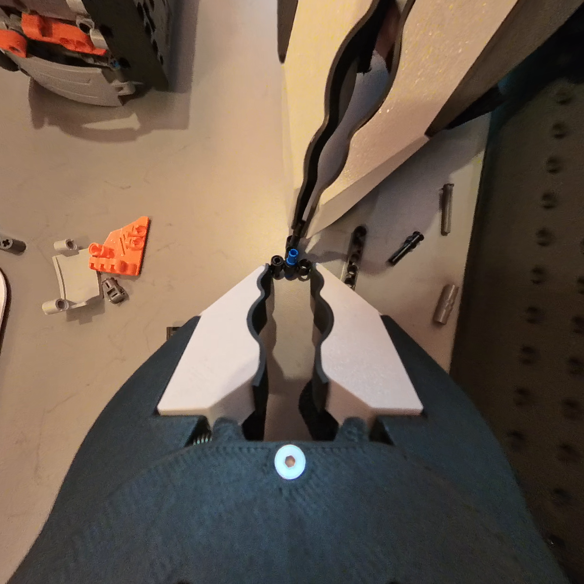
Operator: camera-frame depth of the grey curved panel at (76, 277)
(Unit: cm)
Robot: Around 15.3 centimetres.
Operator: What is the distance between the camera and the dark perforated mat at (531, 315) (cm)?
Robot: Around 13.1 centimetres.
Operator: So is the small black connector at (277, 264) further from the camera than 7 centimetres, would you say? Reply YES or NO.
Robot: YES.
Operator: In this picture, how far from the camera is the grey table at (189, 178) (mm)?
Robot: Around 162 millimetres.
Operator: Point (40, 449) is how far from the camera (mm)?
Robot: Around 145 millimetres.
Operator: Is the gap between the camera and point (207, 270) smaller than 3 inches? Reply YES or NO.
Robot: NO.
